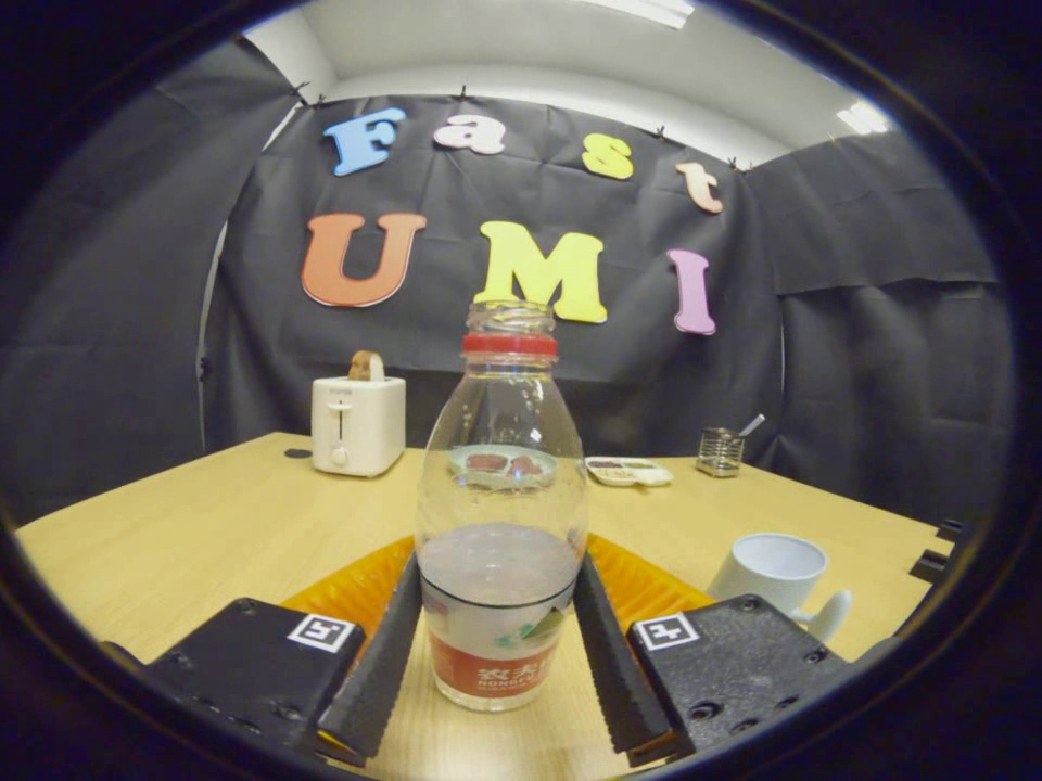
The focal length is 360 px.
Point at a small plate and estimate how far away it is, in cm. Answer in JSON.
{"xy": [493, 478], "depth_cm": 10.1}
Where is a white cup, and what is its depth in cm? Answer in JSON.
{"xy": [753, 576], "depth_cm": 13.7}
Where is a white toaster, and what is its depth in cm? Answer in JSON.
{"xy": [358, 405], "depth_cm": 48.1}
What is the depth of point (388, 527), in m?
0.340
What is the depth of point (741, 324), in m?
0.925
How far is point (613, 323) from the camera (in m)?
0.854
